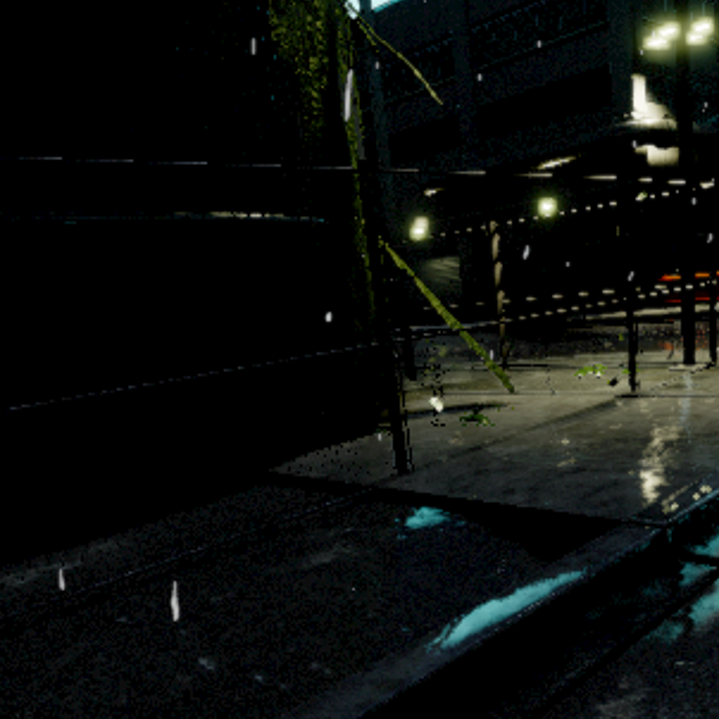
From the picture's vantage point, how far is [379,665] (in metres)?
3.63

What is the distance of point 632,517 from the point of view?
5.34 metres

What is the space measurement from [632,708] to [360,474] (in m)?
4.92

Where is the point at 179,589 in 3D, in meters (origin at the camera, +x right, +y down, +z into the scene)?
(-1.35, 1.76, 5.72)

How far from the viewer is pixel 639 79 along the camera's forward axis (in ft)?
103

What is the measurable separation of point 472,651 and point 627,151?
103ft

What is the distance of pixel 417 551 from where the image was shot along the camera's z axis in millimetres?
5956

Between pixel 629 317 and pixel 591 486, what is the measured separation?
5100 mm

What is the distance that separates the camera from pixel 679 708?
10.8 feet

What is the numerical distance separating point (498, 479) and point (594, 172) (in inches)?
1133

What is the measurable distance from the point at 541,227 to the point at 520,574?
61.2 feet

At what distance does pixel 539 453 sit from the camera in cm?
794

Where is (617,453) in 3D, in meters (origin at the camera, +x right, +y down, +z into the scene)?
(2.63, 0.96, 7.46)

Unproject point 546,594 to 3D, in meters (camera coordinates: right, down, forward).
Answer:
(1.10, 1.37, 4.20)

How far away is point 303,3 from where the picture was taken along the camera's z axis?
426 inches

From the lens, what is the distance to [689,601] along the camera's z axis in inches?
174

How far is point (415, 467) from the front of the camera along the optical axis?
807 cm
